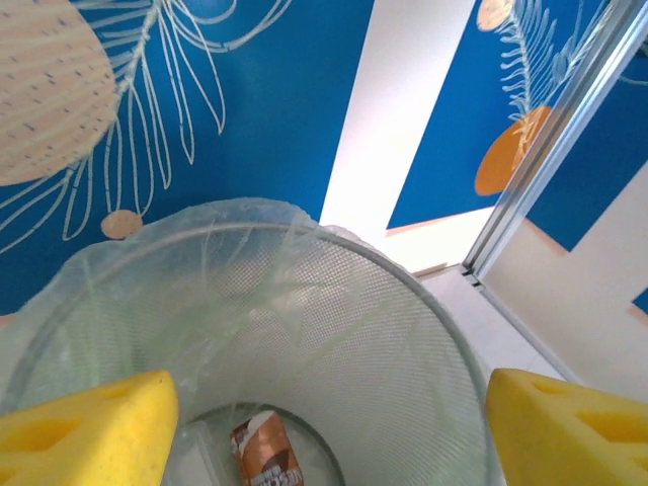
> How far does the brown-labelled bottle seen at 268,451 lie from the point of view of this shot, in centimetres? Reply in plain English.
The brown-labelled bottle seen at 268,451 appears at a camera distance of 39.6 cm.
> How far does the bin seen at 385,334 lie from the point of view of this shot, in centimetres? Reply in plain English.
The bin seen at 385,334 appears at a camera distance of 31.9 cm.
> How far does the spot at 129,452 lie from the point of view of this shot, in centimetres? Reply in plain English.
The spot at 129,452 appears at a camera distance of 7.4 cm.
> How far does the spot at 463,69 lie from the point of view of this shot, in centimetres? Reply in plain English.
The spot at 463,69 appears at a camera distance of 45.6 cm.
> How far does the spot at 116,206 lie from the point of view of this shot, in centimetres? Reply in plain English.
The spot at 116,206 appears at a camera distance of 35.9 cm.
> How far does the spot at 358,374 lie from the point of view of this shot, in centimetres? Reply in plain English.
The spot at 358,374 appears at a camera distance of 35.5 cm.
